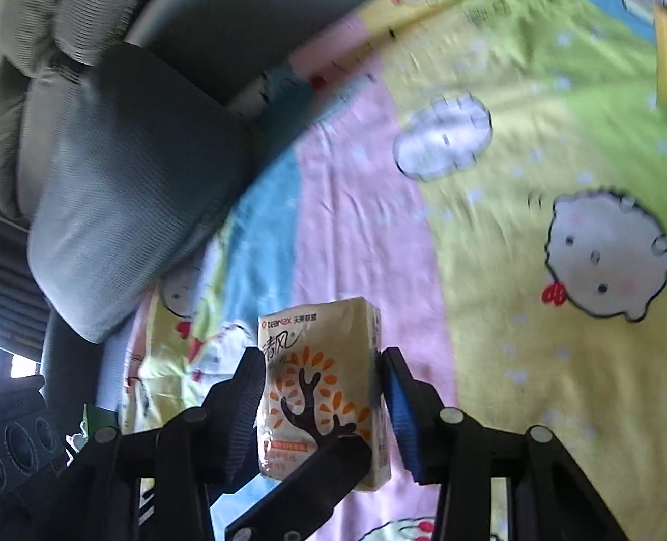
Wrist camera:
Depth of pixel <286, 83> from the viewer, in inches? ~15.1 inches
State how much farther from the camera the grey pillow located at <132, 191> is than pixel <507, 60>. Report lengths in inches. ~5.8 inches
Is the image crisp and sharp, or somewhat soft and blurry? Somewhat soft and blurry
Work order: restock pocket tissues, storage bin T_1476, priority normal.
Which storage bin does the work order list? T_1476
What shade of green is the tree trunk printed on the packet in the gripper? It isn't green; it's dark brown or black.
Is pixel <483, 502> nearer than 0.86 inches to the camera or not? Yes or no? no
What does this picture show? A black robotic gripper holds a small tissue packet with a tree design above a colourful cartoon-patterned sheet, with grey cushions nearby.
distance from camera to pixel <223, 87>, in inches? ~16.4 inches
